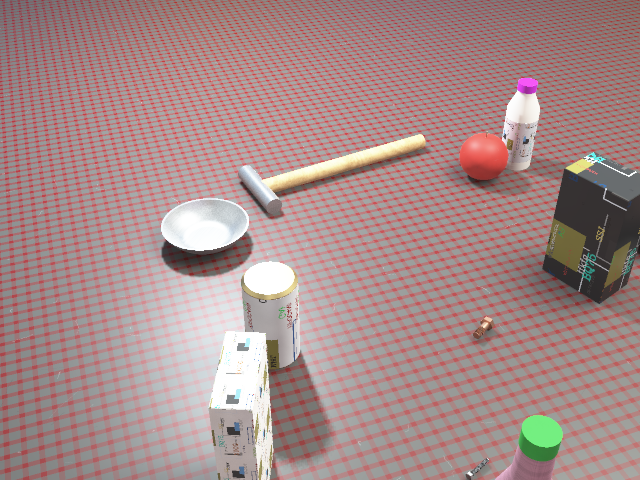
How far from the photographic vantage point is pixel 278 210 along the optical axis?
1.203 metres

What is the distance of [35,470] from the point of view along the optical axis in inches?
32.72

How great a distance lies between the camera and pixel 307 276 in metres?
1.083

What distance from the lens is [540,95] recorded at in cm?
150.9

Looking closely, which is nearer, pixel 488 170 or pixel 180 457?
pixel 180 457

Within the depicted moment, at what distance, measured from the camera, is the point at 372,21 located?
5.928 ft

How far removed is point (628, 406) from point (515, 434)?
5.67 inches

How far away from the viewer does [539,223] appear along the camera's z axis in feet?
3.866

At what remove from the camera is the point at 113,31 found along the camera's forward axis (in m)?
1.768

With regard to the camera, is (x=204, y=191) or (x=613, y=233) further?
(x=204, y=191)

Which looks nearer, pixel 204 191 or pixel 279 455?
pixel 279 455

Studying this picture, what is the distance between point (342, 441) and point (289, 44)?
107.4 cm

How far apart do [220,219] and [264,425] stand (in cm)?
48.0

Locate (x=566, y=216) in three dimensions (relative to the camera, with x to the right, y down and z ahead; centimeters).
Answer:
(32.4, -3.1, 101.8)

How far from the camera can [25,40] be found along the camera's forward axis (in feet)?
5.678

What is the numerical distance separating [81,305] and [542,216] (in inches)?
27.18

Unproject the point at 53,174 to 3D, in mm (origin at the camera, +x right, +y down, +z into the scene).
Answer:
(-445, -109, 1294)

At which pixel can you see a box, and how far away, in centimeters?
(595, 227), 98.7 centimeters

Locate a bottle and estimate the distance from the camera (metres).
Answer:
[521, 124], 1.244 metres
